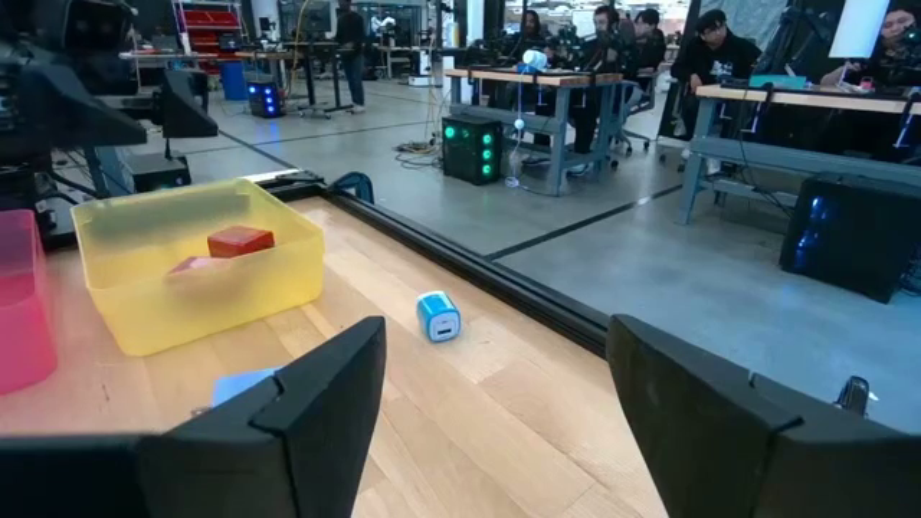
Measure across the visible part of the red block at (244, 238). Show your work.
Physical size ≈ 6.5 cm
Edges: (209, 248), (271, 232)
Size in pixels = √((271 − 209)² + (248 − 232)²) = 64 px
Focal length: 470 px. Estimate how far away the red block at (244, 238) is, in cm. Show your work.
Distance from the camera = focal length × physical size / size in pixels = 470 × 6.5 / 64 = 47.7 cm
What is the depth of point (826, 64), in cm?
233.9
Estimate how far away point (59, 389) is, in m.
0.338
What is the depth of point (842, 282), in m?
2.146
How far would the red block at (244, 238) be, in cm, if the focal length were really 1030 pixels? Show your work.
Distance from the camera = focal length × physical size / size in pixels = 1030 × 6.5 / 64 = 104.6 cm
